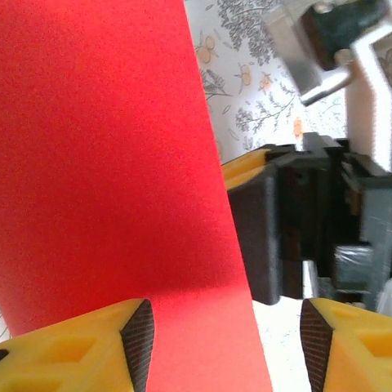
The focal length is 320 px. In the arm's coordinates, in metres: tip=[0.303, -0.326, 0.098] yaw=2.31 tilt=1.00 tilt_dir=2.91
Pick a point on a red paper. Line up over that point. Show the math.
Red paper: at (96, 163)
Spot straight below the gripper: (86, 279)
Gap right in the picture ≈ -0.028 m, after correcting for the viewing angle (in raw pixels, the point is right of the landing spot)
Gap up in the picture ≈ 0.044 m
Picture right, in the arm's axes = (cos(yaw), sin(yaw)) = (cos(2.31), sin(2.31)) = (-0.674, 0.739)
Picture up, in the arm's axes = (-sin(yaw), cos(yaw)) = (-0.739, -0.674)
Move = gap right · picture right + gap up · picture up = -0.028 · (-0.674, 0.739) + 0.044 · (-0.739, -0.674) = (-0.014, -0.050) m
New position = tip + move = (0.303, -0.326) + (-0.014, -0.050) = (0.289, -0.376) m
Length of the move = √((-0.014)² + (-0.050)²) = 0.052 m
Lined up before moving (within 0.02 m)? 0.052 ≥ 0.02, so no
